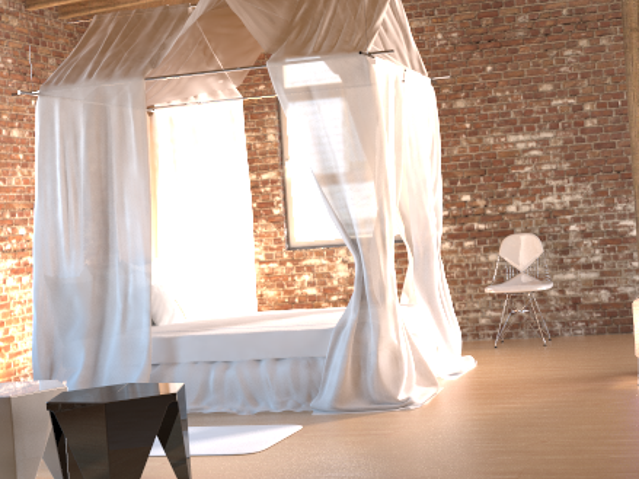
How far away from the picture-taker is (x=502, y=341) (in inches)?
423

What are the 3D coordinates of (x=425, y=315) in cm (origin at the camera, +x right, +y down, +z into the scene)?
(77, 55, 930)

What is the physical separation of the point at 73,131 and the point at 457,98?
402 cm

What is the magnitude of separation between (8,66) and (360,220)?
4151mm

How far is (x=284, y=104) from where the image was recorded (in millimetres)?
7786

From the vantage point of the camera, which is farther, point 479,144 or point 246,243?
point 479,144

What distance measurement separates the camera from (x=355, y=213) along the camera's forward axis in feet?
25.2

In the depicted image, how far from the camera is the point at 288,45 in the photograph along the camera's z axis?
7.92 metres

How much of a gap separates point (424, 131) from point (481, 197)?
2220mm

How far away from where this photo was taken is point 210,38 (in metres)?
9.14

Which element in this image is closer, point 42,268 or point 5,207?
point 42,268

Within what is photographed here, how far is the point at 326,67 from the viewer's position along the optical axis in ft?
25.1

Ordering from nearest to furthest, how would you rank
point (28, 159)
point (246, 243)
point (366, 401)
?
point (366, 401), point (246, 243), point (28, 159)

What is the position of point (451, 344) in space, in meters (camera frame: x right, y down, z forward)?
(0.92, 0.73, 8.90)

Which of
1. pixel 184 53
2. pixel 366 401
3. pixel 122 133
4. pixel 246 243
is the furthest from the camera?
pixel 246 243

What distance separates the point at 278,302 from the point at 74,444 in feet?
21.1

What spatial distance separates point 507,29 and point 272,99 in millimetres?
2157

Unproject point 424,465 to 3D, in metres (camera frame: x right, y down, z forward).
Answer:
(0.48, 1.02, 5.82)

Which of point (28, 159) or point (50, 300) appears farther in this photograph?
point (28, 159)

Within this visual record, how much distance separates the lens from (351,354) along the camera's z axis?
25.0ft

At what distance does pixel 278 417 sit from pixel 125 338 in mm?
1161

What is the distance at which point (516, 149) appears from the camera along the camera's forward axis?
10887mm

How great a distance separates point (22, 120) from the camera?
1063cm
